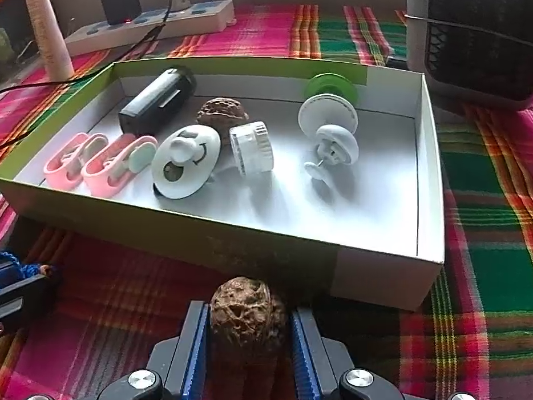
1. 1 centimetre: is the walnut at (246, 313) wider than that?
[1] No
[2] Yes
2
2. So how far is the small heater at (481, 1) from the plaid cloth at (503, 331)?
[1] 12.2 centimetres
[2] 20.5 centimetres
2
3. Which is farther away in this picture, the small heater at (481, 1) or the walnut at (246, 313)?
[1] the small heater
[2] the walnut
1
